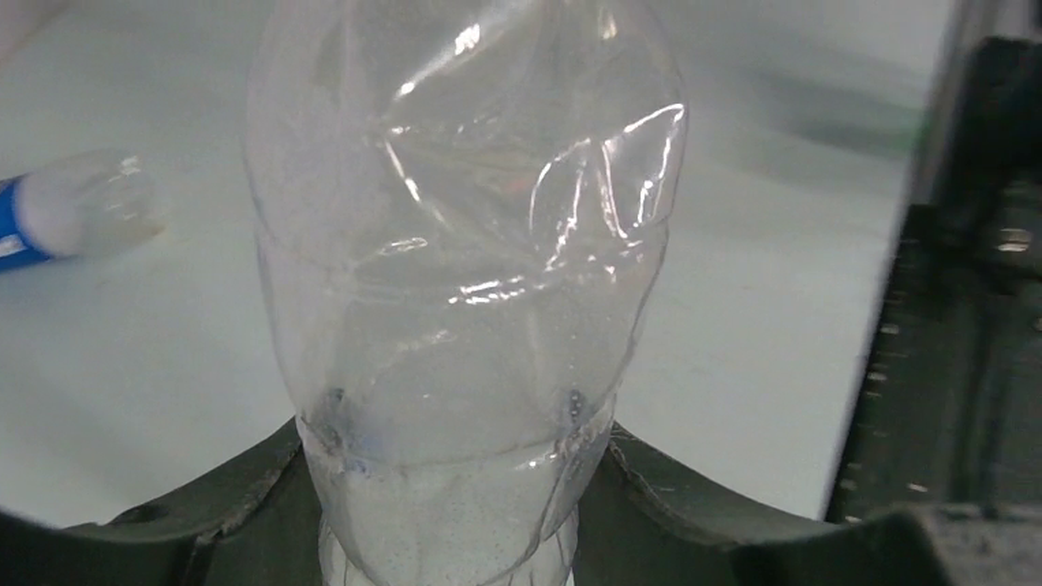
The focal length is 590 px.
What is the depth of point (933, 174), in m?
0.384
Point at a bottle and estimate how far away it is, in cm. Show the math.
Position in the image: (59, 212)
Endpoints: (1, 182), (23, 266)
Size in pixels = sqrt((23 - 1)^2 + (266 - 182)^2) = 87 px
Physical size ≈ 5.4 cm
Distance from the camera = focal length * physical size / size in pixels = 590 * 5.4 / 87 = 36.6 cm
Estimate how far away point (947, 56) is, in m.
0.431
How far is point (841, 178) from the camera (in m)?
0.389
